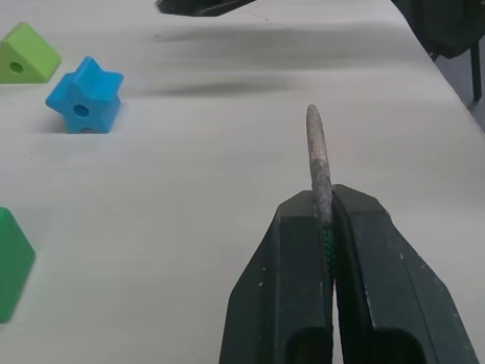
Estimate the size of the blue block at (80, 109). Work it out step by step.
Real size ≈ 3.8 cm
Endpoints: (69, 131), (102, 70)
Size in the image = √((102 − 69)² + (131 − 70)²) = 69 px
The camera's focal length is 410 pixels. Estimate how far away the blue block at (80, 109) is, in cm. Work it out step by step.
Distance from the camera = focal length × real size / size in the image = 410 × 3.8 / 69 = 22.6 cm
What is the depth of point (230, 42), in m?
0.309
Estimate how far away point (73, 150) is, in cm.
21.1
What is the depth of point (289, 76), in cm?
27.4
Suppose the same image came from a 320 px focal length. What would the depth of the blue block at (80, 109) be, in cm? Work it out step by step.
Distance from the camera = focal length × real size / size in the image = 320 × 3.8 / 69 = 17.6 cm
